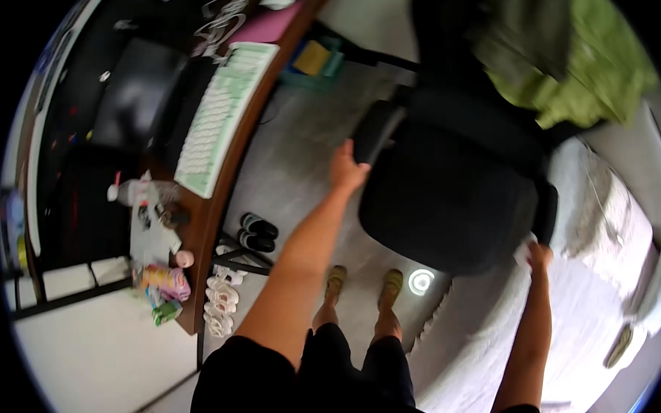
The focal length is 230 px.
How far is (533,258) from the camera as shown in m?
0.350

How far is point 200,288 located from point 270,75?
60.0cm

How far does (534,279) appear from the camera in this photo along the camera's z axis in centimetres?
32.5

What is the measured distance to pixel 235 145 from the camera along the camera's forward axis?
0.490 m

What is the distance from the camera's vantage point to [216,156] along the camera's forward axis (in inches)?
18.68

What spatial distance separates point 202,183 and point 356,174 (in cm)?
36.6

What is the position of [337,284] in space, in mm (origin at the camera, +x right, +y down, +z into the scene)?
(32, 399, 1110)

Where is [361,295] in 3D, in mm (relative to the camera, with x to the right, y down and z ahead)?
(184, 533, 1268)

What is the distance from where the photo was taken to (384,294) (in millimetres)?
1046

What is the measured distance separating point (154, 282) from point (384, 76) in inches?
63.62

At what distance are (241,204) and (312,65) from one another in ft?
2.953

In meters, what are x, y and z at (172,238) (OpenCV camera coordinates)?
(-0.473, 0.086, 0.548)

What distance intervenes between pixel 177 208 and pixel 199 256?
0.471ft

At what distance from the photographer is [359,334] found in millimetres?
1244

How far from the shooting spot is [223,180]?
1.637 ft

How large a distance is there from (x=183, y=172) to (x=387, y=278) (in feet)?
3.210

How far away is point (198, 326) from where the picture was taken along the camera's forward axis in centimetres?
56.5

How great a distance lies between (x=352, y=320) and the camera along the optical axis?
125.7cm

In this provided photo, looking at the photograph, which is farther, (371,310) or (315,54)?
(371,310)
